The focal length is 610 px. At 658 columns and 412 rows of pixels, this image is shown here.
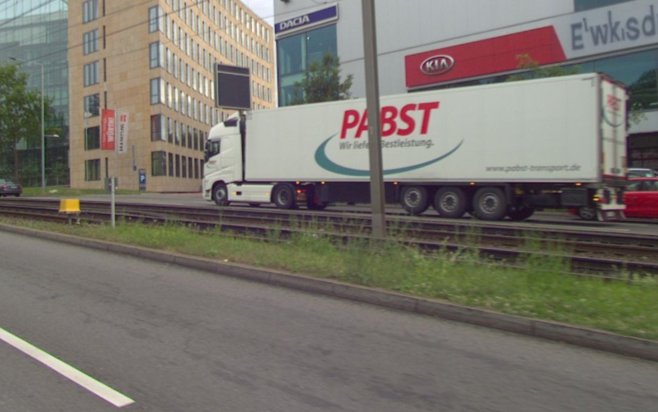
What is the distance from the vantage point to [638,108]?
1639cm

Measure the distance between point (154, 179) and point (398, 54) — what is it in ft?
90.8

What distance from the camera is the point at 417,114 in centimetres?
2011

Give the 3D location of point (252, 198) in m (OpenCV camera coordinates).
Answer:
(-3.16, -0.27, 24.89)

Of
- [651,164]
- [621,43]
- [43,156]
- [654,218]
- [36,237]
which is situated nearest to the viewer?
[36,237]

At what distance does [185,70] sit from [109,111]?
33.0ft

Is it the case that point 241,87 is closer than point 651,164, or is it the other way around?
point 651,164

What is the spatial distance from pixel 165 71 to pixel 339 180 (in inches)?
1621

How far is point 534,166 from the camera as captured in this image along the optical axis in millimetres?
17927

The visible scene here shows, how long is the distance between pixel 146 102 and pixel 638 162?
48704 mm

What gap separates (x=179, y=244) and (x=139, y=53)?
52761 mm

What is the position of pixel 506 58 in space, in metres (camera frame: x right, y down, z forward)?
(10.11, -8.25, 35.68)

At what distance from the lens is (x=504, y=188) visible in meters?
18.6

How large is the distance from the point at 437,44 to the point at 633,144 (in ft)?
77.9

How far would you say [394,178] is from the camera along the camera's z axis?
814 inches

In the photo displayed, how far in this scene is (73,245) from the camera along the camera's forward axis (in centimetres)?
1062

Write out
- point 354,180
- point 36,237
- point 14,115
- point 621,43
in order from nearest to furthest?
point 36,237 → point 354,180 → point 621,43 → point 14,115

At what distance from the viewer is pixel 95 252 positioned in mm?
9928

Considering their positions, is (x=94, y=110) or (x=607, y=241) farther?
(x=94, y=110)

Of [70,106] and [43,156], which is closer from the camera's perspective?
[43,156]

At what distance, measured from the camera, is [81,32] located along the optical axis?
63812mm

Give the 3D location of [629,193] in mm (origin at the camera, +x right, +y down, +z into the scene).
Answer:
(7803, -355, 16960)

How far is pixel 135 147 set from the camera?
58144mm
